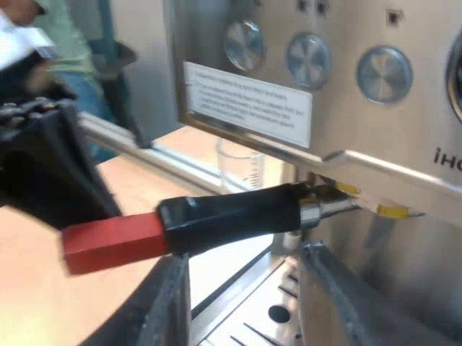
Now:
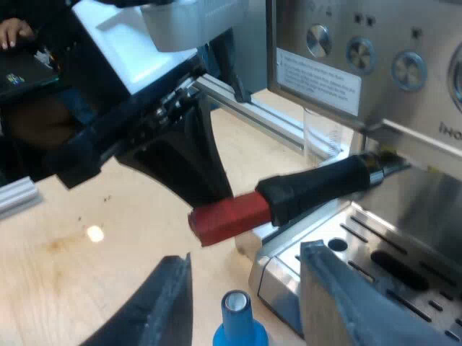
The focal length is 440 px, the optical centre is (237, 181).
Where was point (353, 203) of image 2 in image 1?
[288, 258]
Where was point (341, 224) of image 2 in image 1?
[280, 287]
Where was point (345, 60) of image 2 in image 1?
[285, 71]
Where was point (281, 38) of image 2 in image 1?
[190, 47]
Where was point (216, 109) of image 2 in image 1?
[112, 158]
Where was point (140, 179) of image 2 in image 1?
[18, 251]
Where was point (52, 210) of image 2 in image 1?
out of view
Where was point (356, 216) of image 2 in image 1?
[293, 274]
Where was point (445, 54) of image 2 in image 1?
[442, 44]
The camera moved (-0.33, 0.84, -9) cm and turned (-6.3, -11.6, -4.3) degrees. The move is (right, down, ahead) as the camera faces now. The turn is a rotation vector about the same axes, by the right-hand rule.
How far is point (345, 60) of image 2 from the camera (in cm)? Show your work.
In image 1: (285, 71)
Lens distortion: small
With the camera's turn undone = (285, 71) rotated by (6.3, 11.6, 4.3) degrees = (393, 19)
Shift in x = 393 - 345 = 48 px
Pixels from centre = 393 - 237 = 156 px
Depth = (focal length · move right - pixels from centre · move ahead) / shift = (440 · (-0.33) - 156 · (-9)) / 48 = (-145.2 - (-1404)) / 48 = 1258.8 / 48 = 26.2 cm
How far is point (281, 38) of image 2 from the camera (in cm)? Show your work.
In image 1: (190, 47)
Lens distortion: small
With the camera's turn undone = (190, 47) rotated by (6.3, 11.6, 4.3) degrees = (292, -8)
Shift in y = -8 - 38 = -46 px
Pixels from centre = -8 - 181 = -189 px
Depth = (focal length · move down - pixels from centre · move ahead) / shift = (440 · 0.84 - (-189) · (-9)) / (-46) = (369.6 - 1701) / (-46) = -1331.4 / (-46) = 28.9 cm
